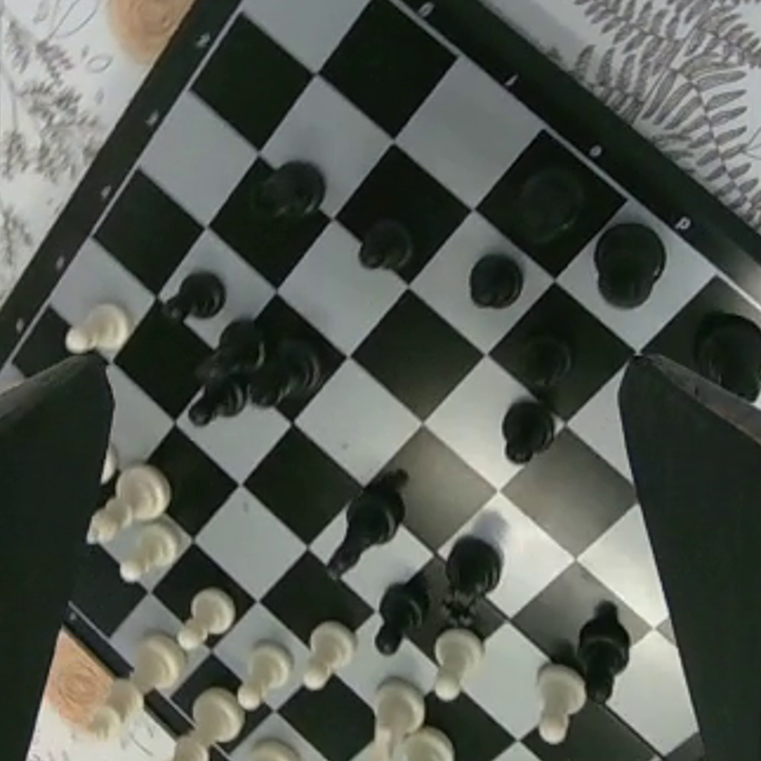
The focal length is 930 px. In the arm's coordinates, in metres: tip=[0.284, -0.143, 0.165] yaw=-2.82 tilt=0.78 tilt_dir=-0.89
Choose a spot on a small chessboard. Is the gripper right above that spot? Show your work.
Small chessboard: pixel (331, 53)
Spot straight below the gripper: (513, 263)
Offset right in the picture ≈ -0.056 m
Offset up in the picture ≈ 0.062 m
Picture right, in the arm's axes = (cos(yaw), sin(yaw)) = (cos(-2.82), sin(-2.82)) = (-0.949, -0.316)
Picture up, in the arm's axes = (-sin(yaw), cos(yaw)) = (0.316, -0.949)
Move = offset right × picture right + offset up × picture up = -0.056 × (-0.949, -0.316) + 0.062 × (0.316, -0.949) = (0.073, -0.041) m
Goal = tip + move = (0.284, -0.143) + (0.073, -0.041) = (0.357, -0.184) m
Distance to move = √(0.073² + (-0.041)²) = 0.084 m
Lined up (within 0.02 m)? 0.084 ≥ 0.02, so no
